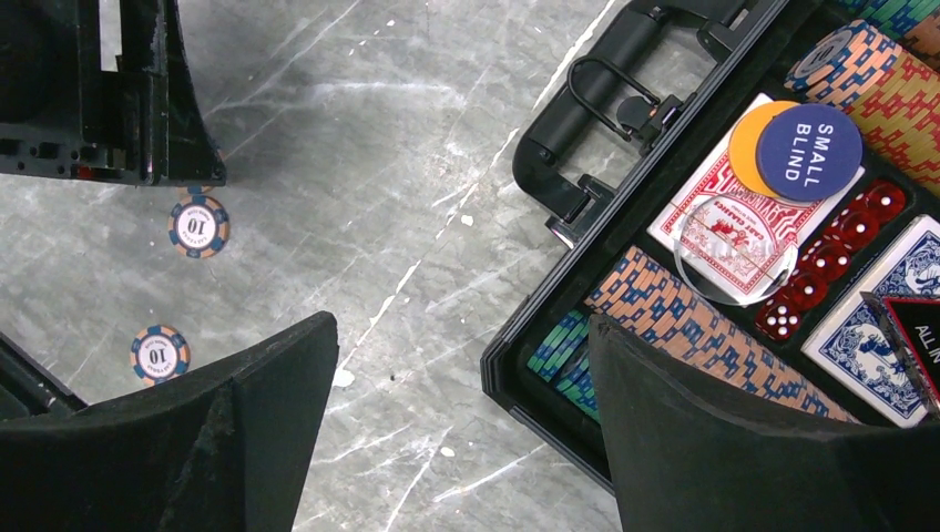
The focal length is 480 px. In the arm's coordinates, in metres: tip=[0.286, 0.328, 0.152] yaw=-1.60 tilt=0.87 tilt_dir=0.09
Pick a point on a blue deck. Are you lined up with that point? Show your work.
Blue deck: pixel (867, 353)
Going straight down, the gripper lands at: (502, 293)
Gap right in the image ≈ 0.189 m
Gap up in the image ≈ -0.025 m
Image right, in the arm's axes = (cos(yaw), sin(yaw)) = (cos(-1.60), sin(-1.60)) = (-0.029, -1.000)
Image up, in the arm's axes = (-sin(yaw), cos(yaw)) = (1.000, -0.029)
Move = gap right * image right + gap up * image up = 0.189 * (-0.029, -1.000) + (-0.025) * (1.000, -0.029) = (-0.030, -0.188) m
Target = tip + move = (0.286, 0.328) + (-0.030, -0.188) = (0.256, 0.140) m
Distance to move = sqrt((-0.030)^2 + (-0.188)^2) = 0.190 m
Lined up (within 0.02 m)? 0.190 >= 0.02, so no
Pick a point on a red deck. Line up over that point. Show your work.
Red deck: pixel (721, 216)
Going straight down, the gripper lands at: (502, 293)
Gap right in the image ≈ 0.114 m
Gap up in the image ≈ 0.043 m
Image right, in the arm's axes = (cos(yaw), sin(yaw)) = (cos(-1.60), sin(-1.60)) = (-0.029, -1.000)
Image up, in the arm's axes = (-sin(yaw), cos(yaw)) = (1.000, -0.029)
Move = gap right * image right + gap up * image up = 0.114 * (-0.029, -1.000) + 0.043 * (1.000, -0.029) = (0.040, -0.115) m
Target = tip + move = (0.286, 0.328) + (0.040, -0.115) = (0.326, 0.213) m
Distance to move = sqrt(0.040^2 + (-0.115)^2) = 0.122 m
Already lined up (within 0.02 m)? 0.122 >= 0.02, so no
